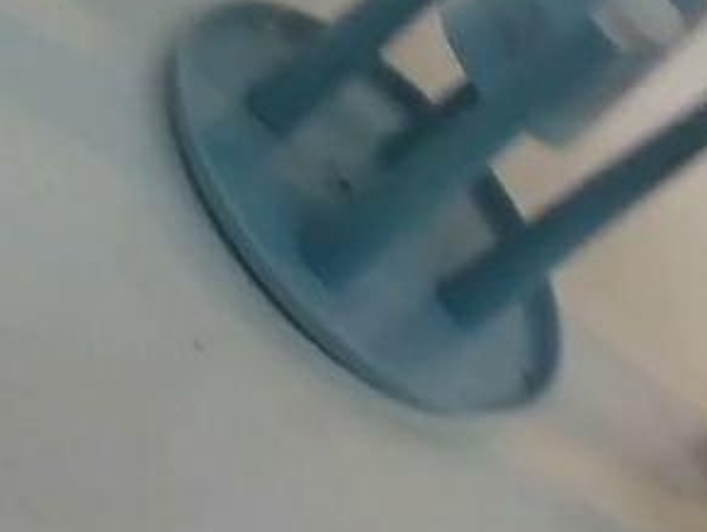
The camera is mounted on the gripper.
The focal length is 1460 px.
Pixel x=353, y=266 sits 49.6cm from the camera.
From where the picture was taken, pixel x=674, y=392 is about 68.1cm away.
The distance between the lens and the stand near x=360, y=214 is 49.5cm.
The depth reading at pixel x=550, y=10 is 47.9cm.
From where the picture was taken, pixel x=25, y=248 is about 40.5cm away.
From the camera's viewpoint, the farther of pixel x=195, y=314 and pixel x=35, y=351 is pixel x=195, y=314.
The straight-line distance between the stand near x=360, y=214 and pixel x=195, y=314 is 7.8cm.
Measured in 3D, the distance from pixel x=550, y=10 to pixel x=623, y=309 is 25.1cm.
